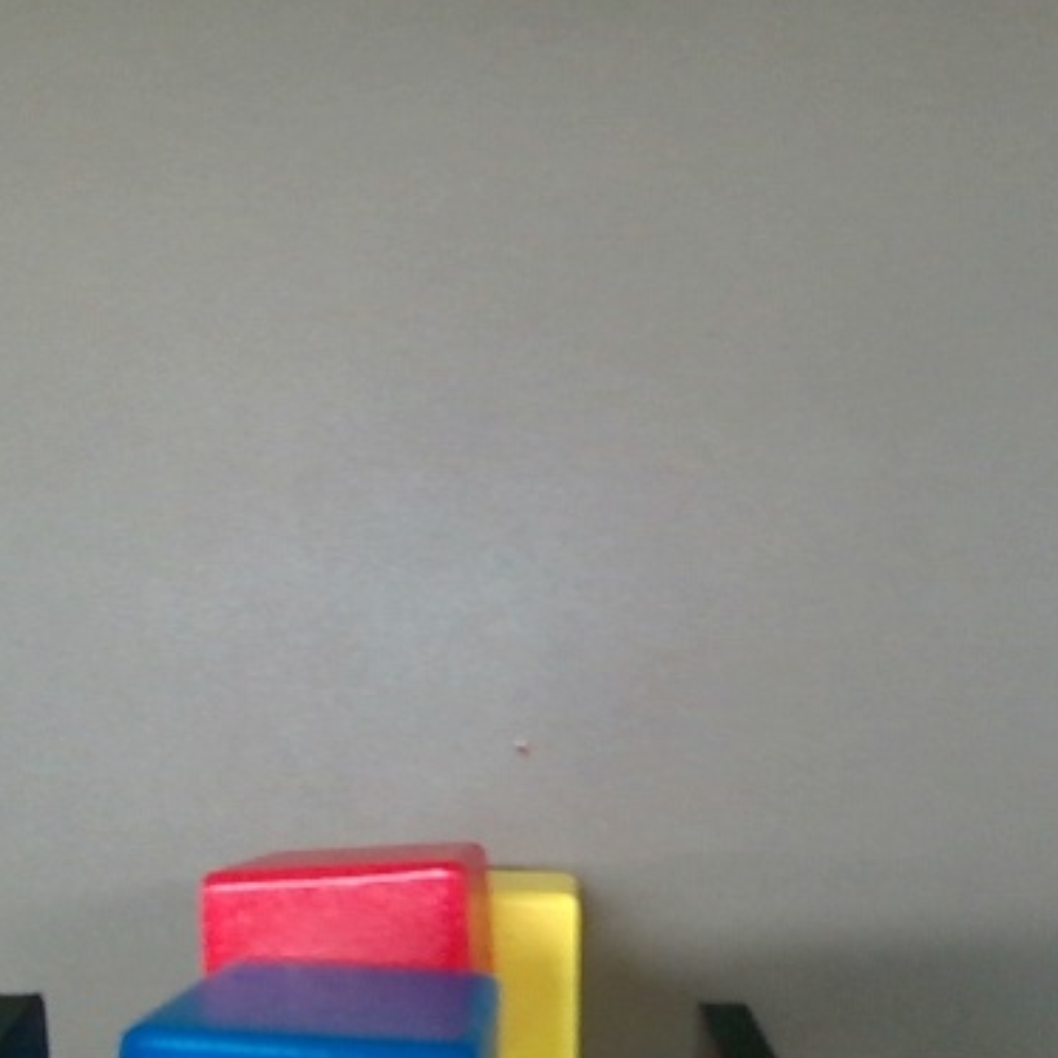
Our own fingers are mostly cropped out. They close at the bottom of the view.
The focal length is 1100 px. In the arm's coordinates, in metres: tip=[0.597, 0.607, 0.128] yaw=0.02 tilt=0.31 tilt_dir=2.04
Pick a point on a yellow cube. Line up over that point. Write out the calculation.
Yellow cube: pixel (534, 903)
Spot straight below the gripper: (383, 1030)
Error right in the image ≈ 0.018 m
Error up in the image ≈ 0.012 m
Image right, in the arm's axes = (cos(yaw), sin(yaw)) = (cos(0.02), sin(0.02)) = (1.000, 0.020)
Image up, in the arm's axes = (-sin(yaw), cos(yaw)) = (-0.020, 1.000)
Move = error right · image right + error up · image up = 0.018 · (1.000, 0.020) + 0.012 · (-0.020, 1.000) = (0.018, 0.012) m
Target = tip + move = (0.597, 0.607) + (0.018, 0.012) = (0.615, 0.619) m
Length of the move = √(0.018² + 0.012²) = 0.022 m
Lined up already (within 0.02 m)? 0.022 ≥ 0.02, so no
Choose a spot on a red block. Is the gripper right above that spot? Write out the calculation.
Red block: pixel (395, 903)
Spot straight below the gripper: (383, 1030)
Error right in the image ≈ -0.004 m
Error up in the image ≈ 0.016 m
Image right, in the arm's axes = (cos(yaw), sin(yaw)) = (cos(0.02), sin(0.02)) = (1.000, 0.020)
Image up, in the arm's axes = (-sin(yaw), cos(yaw)) = (-0.020, 1.000)
Move = error right · image right + error up · image up = -0.004 · (1.000, 0.020) + 0.016 · (-0.020, 1.000) = (-0.004, 0.016) m
Target = tip + move = (0.597, 0.607) + (-0.004, 0.016) = (0.593, 0.623) m
Length of the move = √((-0.004)² + 0.016²) = 0.016 m
Lined up (within 0.02 m)? 0.016 < 0.02, so yes
